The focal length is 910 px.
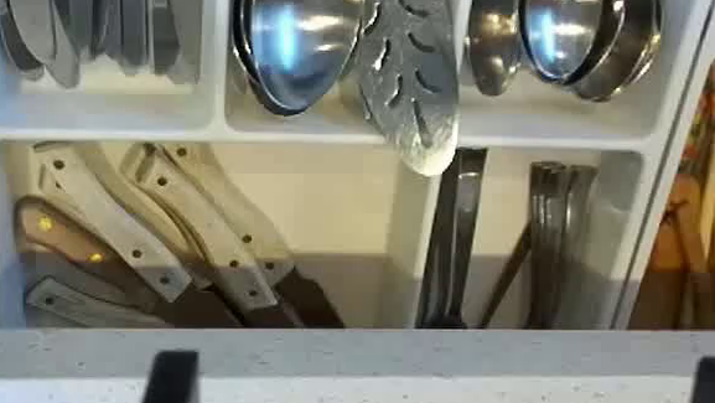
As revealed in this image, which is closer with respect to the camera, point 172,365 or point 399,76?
point 172,365

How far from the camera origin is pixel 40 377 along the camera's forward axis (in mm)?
376

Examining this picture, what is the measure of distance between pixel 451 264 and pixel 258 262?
0.383 feet

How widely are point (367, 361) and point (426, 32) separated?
165 mm

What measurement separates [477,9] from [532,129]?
0.235ft

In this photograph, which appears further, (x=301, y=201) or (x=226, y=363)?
(x=301, y=201)

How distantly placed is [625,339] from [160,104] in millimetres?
261

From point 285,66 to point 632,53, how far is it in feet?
0.591

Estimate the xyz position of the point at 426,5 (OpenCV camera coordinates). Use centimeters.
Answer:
(3.2, -9.4, 45.8)

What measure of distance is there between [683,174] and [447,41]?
17.8 cm

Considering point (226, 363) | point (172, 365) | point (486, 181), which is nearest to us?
point (172, 365)

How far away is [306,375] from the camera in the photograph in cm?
40.1

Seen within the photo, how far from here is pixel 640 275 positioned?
55.1cm

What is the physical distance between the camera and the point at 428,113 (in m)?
0.473

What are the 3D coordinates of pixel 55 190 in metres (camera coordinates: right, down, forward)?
(-0.166, -0.006, 0.488)

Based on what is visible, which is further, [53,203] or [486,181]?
[486,181]

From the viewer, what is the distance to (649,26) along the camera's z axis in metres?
0.489

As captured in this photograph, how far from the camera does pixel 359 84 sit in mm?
468

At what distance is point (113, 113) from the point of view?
46.1 cm

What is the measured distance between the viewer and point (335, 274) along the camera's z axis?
56.1 centimetres

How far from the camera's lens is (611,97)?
506 mm

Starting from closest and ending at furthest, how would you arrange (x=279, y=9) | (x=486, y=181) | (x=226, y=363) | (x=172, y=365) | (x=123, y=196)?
1. (x=172, y=365)
2. (x=226, y=363)
3. (x=279, y=9)
4. (x=123, y=196)
5. (x=486, y=181)

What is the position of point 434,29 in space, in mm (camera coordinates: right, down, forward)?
(36, -84, 461)
